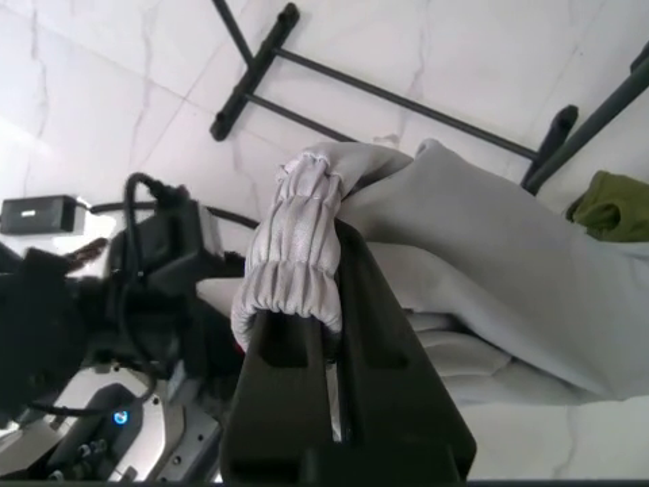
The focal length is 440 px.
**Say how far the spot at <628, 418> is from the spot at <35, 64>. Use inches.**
approximately 70.4 inches

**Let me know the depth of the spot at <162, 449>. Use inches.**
approximately 17.6 inches

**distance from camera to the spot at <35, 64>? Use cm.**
approximately 129.0 centimetres

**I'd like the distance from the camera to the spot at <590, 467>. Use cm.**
approximately 88.6 centimetres

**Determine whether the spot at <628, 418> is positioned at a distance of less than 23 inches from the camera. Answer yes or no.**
no

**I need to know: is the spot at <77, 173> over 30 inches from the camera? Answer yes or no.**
yes

